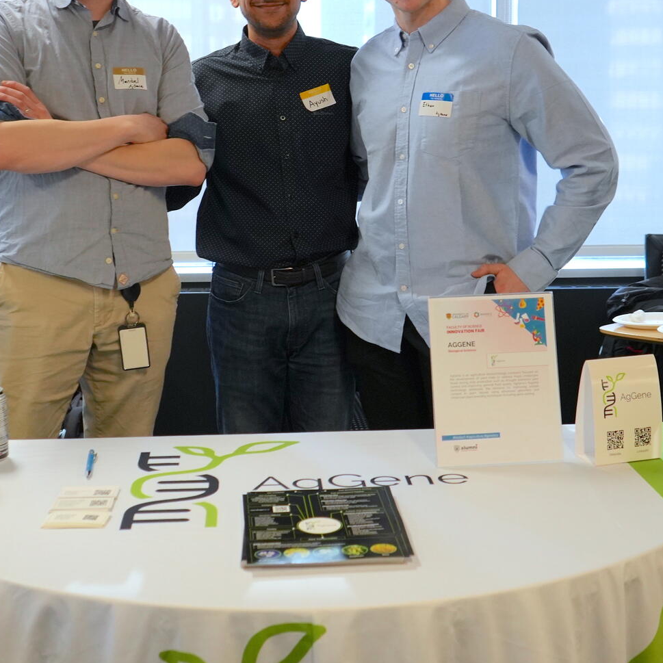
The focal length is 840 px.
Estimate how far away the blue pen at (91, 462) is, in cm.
151.5
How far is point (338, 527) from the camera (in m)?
1.248
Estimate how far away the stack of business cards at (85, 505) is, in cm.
133.6
